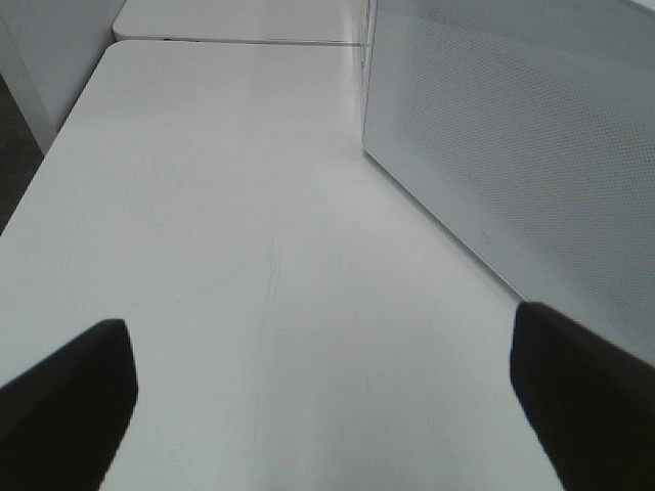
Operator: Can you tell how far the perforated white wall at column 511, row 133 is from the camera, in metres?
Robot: Estimated at 0.369 metres.
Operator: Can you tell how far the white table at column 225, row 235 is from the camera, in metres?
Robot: Estimated at 0.479 metres.
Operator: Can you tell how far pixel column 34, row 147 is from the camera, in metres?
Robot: Estimated at 0.703 metres.
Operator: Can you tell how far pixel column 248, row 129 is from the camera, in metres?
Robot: Estimated at 0.587 metres.
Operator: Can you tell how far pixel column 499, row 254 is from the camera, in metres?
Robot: Estimated at 0.435 metres.
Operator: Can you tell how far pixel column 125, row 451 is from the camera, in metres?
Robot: Estimated at 0.348 metres.
